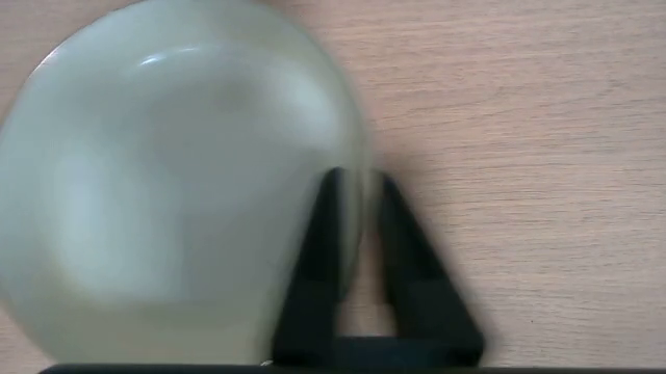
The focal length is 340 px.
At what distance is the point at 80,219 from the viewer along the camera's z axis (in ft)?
0.491

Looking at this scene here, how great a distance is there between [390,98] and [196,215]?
4.05 inches

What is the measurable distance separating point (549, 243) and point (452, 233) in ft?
0.124

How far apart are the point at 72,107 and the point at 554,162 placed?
0.687ft

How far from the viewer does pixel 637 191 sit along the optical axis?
0.443 ft

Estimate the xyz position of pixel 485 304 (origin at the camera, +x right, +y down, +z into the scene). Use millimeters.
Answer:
(59, 45, 131)

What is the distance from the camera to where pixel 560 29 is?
156mm

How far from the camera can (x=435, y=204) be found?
0.142 meters

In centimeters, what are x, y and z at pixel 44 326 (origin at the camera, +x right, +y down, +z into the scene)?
(-11.6, 5.6, 13.4)

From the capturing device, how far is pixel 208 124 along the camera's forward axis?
151 millimetres

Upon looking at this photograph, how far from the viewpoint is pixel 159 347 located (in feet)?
0.457

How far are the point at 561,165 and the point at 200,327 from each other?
16.8 centimetres

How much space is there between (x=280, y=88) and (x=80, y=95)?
0.088 meters

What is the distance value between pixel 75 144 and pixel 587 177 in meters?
0.221

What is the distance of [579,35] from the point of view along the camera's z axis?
15.4 cm

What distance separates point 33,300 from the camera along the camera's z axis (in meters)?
0.137

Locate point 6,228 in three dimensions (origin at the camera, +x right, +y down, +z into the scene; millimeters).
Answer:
(-136, 17, 140)

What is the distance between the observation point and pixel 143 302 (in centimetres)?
14.7
